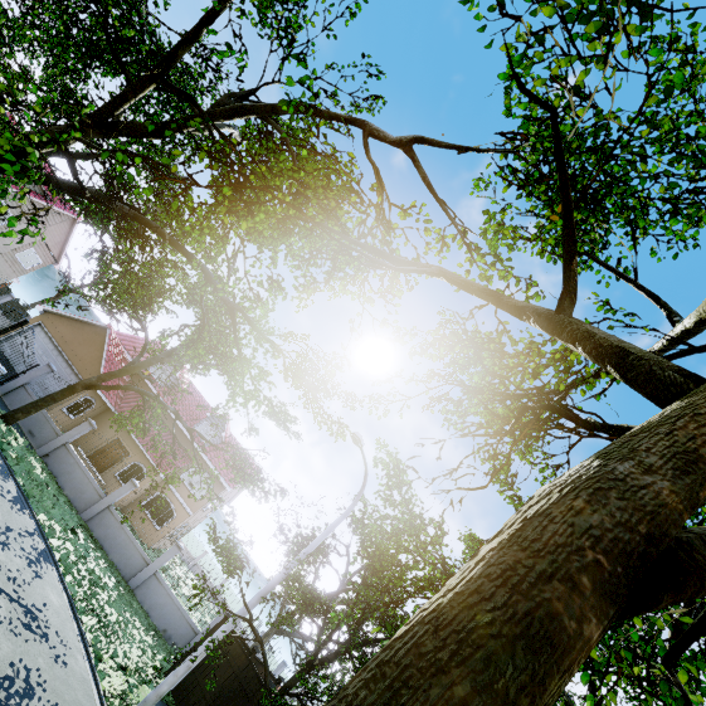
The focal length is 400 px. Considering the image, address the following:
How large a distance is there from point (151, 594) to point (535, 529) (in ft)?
68.0

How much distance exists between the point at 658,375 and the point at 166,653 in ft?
63.1

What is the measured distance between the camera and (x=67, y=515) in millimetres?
15459

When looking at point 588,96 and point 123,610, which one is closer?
point 588,96

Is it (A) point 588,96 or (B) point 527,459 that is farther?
(B) point 527,459

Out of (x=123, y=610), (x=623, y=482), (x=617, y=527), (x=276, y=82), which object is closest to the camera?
(x=617, y=527)

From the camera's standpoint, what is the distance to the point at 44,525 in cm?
1277

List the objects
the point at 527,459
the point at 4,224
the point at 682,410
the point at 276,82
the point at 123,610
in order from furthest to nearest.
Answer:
the point at 4,224 > the point at 123,610 > the point at 527,459 > the point at 276,82 > the point at 682,410

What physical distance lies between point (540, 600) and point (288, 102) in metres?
6.53

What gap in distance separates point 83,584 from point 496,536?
15.8 m

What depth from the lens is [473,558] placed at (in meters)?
1.48

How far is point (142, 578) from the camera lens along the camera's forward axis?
56.0 feet

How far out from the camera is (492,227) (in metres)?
8.31

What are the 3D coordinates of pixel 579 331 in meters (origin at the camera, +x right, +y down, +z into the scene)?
(2.05, -0.18, 3.71)

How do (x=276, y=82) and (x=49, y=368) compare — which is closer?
(x=276, y=82)

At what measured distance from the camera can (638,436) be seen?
1862mm

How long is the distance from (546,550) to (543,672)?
1.16ft

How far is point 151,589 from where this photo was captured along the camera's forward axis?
56.0ft

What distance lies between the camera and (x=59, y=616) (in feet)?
32.2

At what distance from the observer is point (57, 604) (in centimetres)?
1010

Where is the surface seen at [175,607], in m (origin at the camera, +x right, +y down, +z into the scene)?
(-7.80, 11.18, 17.02)

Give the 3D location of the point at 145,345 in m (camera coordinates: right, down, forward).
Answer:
(-10.57, -0.34, 20.30)

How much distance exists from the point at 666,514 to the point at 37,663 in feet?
36.7
